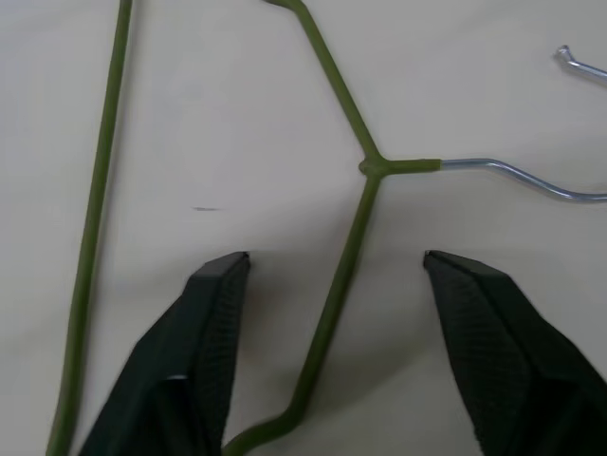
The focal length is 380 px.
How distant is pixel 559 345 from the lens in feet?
0.207

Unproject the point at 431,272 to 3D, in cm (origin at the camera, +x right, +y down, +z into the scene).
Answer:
(3.3, 1.1, 9.4)

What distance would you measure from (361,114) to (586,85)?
0.074 metres

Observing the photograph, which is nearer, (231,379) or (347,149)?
(231,379)

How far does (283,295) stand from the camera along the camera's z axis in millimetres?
103

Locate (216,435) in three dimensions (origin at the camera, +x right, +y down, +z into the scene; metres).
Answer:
(-0.015, 0.039, 0.070)

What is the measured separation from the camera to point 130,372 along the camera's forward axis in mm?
62

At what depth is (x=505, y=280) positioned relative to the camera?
7.6 centimetres

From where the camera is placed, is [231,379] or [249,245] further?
[249,245]

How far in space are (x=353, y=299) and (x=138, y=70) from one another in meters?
0.105

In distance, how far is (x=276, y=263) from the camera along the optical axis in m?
0.107

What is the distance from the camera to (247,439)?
0.090 metres

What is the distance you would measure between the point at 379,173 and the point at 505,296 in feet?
0.171

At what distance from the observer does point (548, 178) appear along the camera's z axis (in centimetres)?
11.3

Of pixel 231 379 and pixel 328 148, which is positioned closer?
pixel 231 379

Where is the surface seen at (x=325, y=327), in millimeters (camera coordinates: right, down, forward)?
(7, 26, 99)

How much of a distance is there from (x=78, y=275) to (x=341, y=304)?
75mm

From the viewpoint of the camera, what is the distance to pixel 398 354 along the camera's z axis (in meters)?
0.098

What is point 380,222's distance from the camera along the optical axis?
0.109 m

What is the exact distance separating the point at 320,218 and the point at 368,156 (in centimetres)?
2.4

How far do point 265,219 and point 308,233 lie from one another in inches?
0.53
